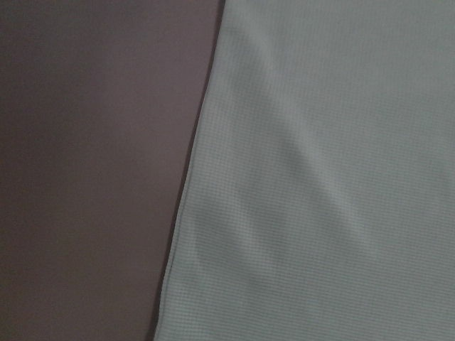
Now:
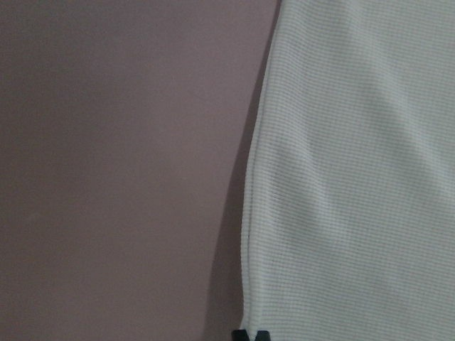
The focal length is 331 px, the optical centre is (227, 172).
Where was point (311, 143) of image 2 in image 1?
[239, 191]
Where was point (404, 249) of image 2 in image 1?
[321, 281]
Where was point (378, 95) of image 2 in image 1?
[296, 149]
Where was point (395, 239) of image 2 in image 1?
[314, 273]
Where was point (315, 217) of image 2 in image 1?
[244, 255]
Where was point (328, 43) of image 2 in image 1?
[252, 105]
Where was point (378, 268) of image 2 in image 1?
[300, 299]
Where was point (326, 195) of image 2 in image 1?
[254, 236]
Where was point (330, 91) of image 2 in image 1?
[256, 145]
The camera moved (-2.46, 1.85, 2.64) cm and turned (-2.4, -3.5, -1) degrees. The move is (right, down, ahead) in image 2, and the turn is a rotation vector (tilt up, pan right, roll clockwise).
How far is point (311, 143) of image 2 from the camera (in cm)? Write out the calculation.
Match in image 1: (239, 191)
Lens distortion: small
Corrected for the turn = (239, 191) rotated by (2.4, 3.5, 1) degrees = (259, 178)
Parallax in x = 259 - 311 = -52 px
Pixels from centre = 259 - 227 = 32 px
Depth = (focal length * move right - pixels from centre * move ahead) / parallax = (331 * (-2.46) - 32 * 2.64) / (-52) = (-814.26 - 84.48) / (-52) = -898.74 / (-52) = 17.3 cm
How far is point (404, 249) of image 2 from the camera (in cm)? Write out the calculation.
Match in image 1: (321, 281)
Lens distortion: small
Corrected for the turn = (321, 281) rotated by (2.4, 3.5, 1) degrees = (340, 270)
Parallax in x = 340 - 404 = -64 px
Pixels from centre = 340 - 227 = 113 px
Depth = (focal length * move right - pixels from centre * move ahead) / parallax = (331 * (-2.46) - 113 * 2.64) / (-64) = (-814.26 - 298.32) / (-64) = -1112.58 / (-64) = 17.4 cm
